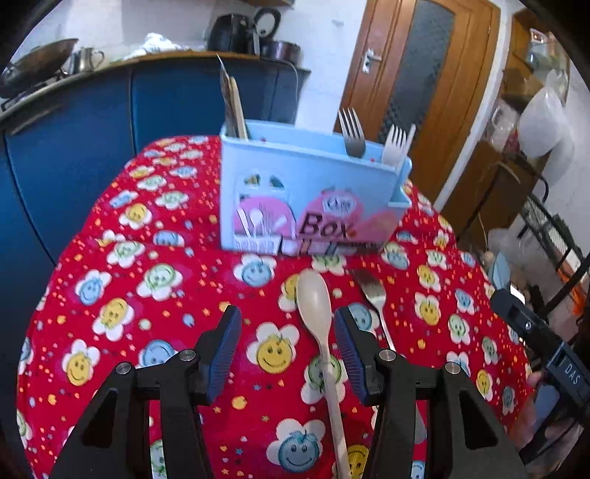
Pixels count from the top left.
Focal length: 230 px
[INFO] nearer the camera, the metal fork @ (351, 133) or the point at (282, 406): the point at (282, 406)
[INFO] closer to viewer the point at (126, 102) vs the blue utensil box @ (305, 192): the blue utensil box @ (305, 192)
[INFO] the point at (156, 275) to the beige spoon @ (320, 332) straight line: 0.15 meters
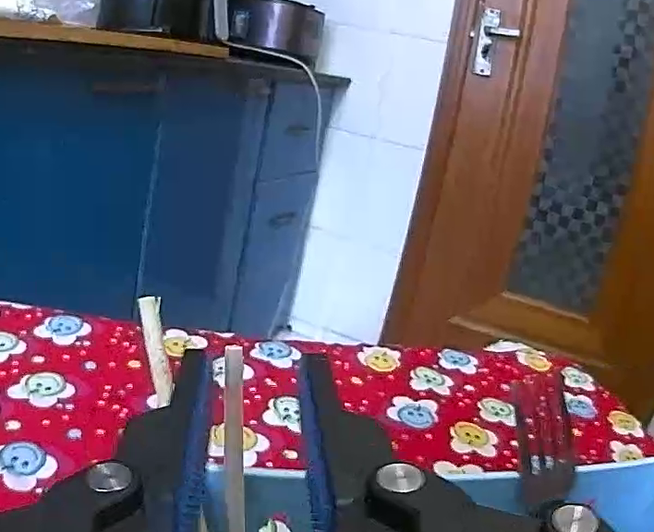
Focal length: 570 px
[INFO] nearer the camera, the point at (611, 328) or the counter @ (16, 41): the counter @ (16, 41)
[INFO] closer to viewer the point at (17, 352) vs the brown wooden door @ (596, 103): the point at (17, 352)
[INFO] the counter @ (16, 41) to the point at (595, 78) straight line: 1.29 meters
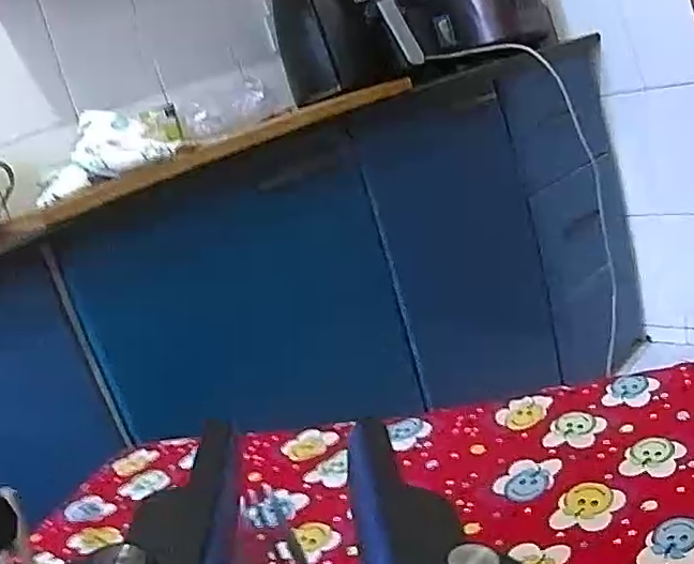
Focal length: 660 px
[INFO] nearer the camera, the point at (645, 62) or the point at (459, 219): the point at (459, 219)
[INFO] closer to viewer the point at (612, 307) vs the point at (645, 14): the point at (645, 14)
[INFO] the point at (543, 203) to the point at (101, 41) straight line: 0.94 meters
